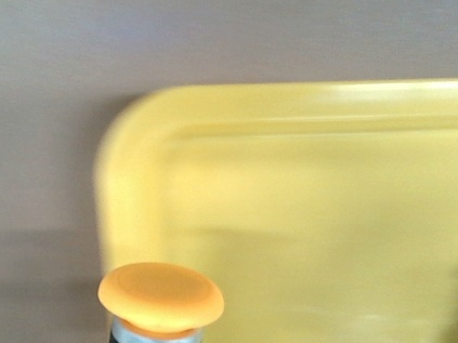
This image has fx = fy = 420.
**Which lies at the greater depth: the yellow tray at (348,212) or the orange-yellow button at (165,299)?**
The farther one is the yellow tray.

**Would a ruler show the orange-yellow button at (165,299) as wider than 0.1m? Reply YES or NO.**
NO.

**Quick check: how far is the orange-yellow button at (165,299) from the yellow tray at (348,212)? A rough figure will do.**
Somewhere around 12cm.

